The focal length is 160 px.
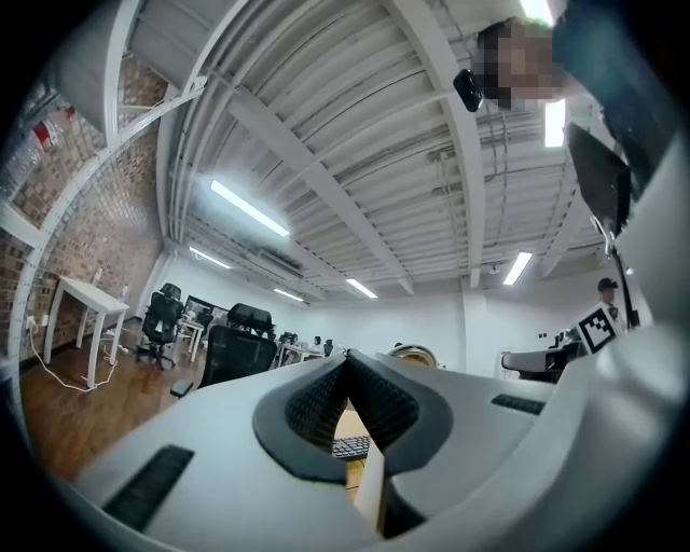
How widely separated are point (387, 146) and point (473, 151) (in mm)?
851

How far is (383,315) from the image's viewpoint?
4404 mm

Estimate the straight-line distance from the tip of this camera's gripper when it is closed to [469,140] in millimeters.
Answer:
1754

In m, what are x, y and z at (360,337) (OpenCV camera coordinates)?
(0.392, 1.815, 4.433)

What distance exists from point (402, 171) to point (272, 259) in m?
3.271

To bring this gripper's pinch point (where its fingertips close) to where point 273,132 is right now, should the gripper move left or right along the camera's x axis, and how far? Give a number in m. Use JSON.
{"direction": "left", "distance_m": 0.715}

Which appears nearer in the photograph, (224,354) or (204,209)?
(224,354)

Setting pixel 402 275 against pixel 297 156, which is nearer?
pixel 297 156

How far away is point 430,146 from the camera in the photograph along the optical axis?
1334 mm

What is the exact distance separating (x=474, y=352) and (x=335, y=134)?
4.555 meters

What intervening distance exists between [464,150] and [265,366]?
7.777 feet

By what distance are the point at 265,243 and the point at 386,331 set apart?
3729mm

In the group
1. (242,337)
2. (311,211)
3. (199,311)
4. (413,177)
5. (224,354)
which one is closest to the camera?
(224,354)

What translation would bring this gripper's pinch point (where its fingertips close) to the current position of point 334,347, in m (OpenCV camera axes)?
(-0.360, 2.111, 4.428)

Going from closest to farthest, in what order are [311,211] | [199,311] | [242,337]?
[242,337]
[311,211]
[199,311]

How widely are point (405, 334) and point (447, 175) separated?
3.609 m

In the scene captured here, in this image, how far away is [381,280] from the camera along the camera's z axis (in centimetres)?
398.4

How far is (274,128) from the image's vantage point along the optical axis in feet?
3.944

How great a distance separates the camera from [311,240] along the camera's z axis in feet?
10.513

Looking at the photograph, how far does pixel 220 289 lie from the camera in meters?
4.046

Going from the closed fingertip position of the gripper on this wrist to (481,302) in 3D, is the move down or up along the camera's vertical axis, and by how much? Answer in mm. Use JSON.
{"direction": "down", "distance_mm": 617}

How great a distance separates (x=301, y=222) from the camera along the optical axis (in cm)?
273.7

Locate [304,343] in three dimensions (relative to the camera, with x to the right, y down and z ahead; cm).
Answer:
(-118.6, 195.7, 431.6)

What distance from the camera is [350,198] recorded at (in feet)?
7.055

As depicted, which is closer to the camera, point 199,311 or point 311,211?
point 311,211

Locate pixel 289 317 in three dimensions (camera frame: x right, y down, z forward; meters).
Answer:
(-1.898, 1.447, 5.156)

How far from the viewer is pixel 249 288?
439.0cm
